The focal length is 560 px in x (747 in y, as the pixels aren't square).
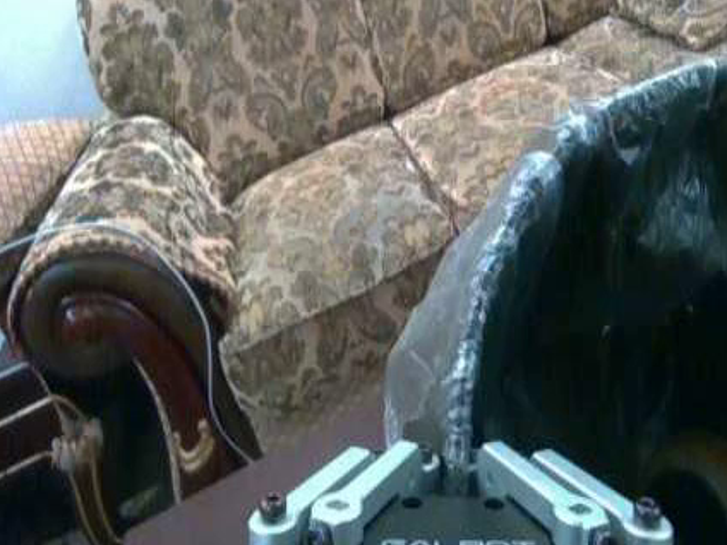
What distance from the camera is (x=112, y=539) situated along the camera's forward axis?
1392mm

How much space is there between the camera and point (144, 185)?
4.213 feet

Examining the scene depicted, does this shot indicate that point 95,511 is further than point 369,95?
No

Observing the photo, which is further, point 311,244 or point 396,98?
point 396,98

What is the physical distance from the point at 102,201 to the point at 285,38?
621mm

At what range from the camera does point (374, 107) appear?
1628mm

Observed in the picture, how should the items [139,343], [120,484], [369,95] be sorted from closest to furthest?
[139,343]
[120,484]
[369,95]

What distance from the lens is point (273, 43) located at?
156.3 cm

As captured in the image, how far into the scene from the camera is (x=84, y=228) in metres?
1.108

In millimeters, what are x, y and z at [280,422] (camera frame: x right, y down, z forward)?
(-178, 244, 1242)

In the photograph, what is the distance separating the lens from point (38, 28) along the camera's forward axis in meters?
1.732

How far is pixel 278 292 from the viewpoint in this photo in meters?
1.186

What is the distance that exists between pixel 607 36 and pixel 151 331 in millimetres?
1343

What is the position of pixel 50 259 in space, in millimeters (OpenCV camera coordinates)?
(-578, -19, 1082)

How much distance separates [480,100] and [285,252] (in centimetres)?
62.8

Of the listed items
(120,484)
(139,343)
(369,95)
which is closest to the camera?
(139,343)

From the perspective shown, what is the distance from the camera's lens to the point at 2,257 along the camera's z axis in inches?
51.29

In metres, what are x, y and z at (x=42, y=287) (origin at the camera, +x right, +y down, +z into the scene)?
(-0.591, 0.019, 1.080)

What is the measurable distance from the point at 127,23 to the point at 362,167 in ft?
2.239

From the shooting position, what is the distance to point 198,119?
61.79 inches

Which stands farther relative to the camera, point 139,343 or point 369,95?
point 369,95

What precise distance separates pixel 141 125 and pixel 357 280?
0.743 metres

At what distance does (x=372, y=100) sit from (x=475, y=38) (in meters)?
0.340
